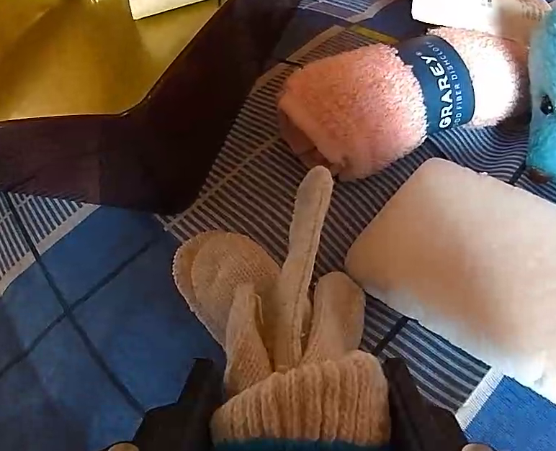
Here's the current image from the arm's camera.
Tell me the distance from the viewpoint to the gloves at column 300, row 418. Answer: about 0.089m
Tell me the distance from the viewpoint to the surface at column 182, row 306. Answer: about 0.151m
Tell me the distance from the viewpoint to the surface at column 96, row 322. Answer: about 0.152m
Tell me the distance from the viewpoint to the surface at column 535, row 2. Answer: about 0.176m
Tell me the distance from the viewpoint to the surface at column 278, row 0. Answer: about 0.220m
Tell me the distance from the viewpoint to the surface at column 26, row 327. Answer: about 0.155m
